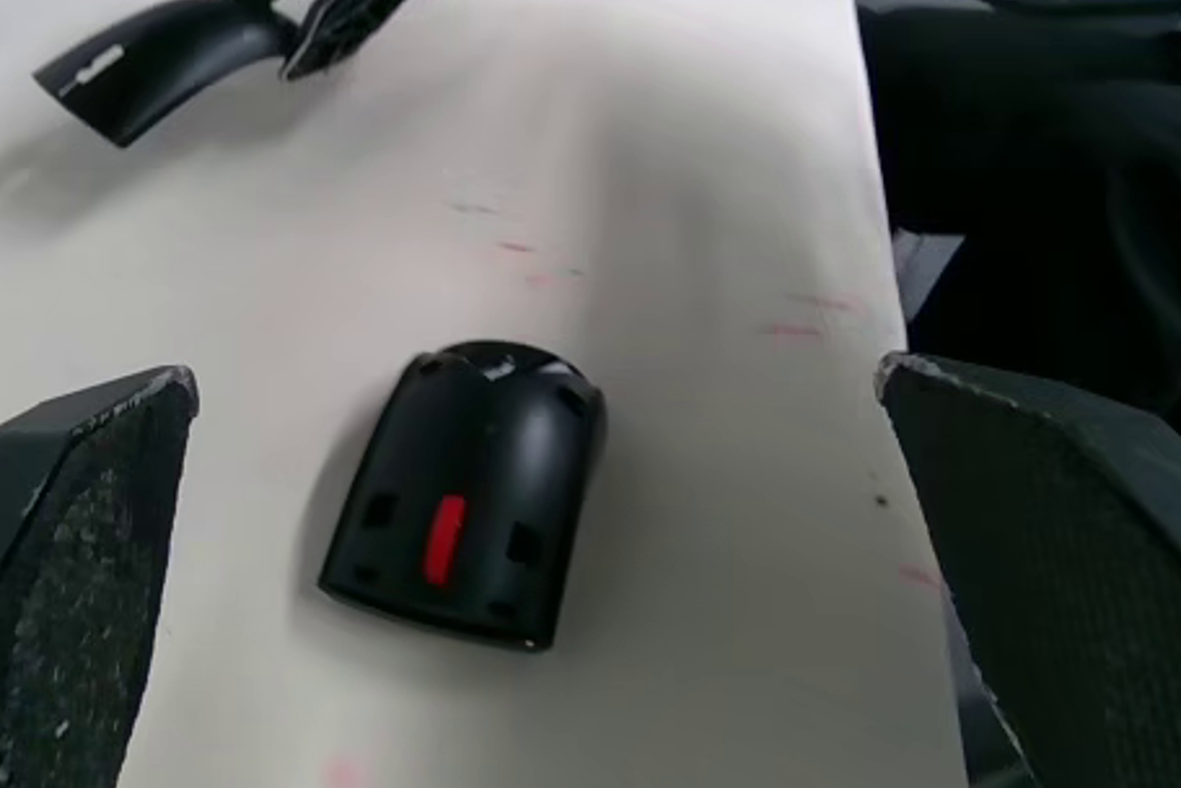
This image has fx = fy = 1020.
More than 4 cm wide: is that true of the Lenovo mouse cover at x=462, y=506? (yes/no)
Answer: yes
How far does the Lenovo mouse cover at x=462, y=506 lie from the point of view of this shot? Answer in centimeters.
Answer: 24.4
